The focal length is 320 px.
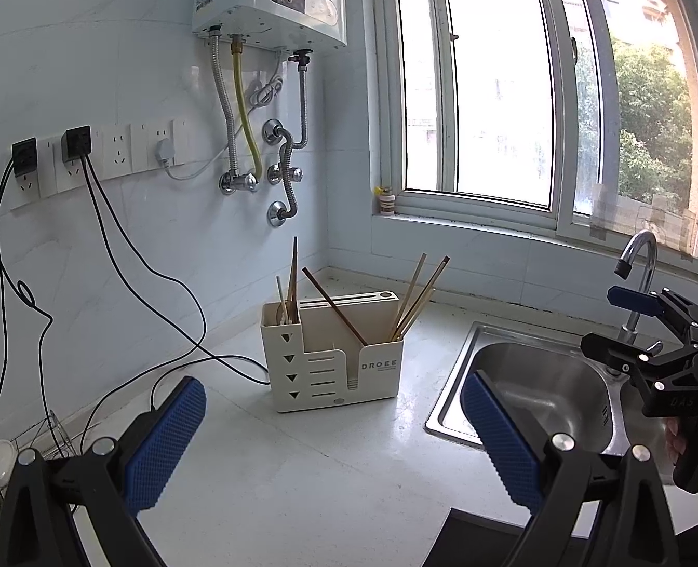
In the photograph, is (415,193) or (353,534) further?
(415,193)

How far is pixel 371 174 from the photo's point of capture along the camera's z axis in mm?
854

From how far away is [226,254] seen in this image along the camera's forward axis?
2.183 ft

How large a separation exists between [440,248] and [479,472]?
0.584 m

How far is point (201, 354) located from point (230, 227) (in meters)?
0.287

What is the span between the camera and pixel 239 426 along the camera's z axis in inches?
18.10

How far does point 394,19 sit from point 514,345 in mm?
940

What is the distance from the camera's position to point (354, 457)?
0.412 metres

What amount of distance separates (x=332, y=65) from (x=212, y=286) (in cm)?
69.3

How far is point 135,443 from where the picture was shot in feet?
0.199

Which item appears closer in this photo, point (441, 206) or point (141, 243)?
point (141, 243)

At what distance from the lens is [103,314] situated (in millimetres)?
432

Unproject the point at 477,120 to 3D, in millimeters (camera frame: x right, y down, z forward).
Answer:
(358, -453, 753)

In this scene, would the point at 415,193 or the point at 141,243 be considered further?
the point at 415,193

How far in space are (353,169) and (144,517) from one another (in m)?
0.915

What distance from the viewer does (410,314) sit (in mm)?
486

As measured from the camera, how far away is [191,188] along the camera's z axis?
0.547 meters

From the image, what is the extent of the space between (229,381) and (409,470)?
37.0 cm

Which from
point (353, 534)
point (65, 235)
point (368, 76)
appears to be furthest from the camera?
point (368, 76)

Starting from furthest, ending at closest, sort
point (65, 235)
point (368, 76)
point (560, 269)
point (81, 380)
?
point (368, 76) → point (560, 269) → point (81, 380) → point (65, 235)

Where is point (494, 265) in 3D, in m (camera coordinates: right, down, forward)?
(0.375, -0.049, 0.763)

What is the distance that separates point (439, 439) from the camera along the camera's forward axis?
0.437 meters

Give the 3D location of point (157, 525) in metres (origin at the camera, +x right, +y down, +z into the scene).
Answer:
(-0.246, 0.314, 0.267)
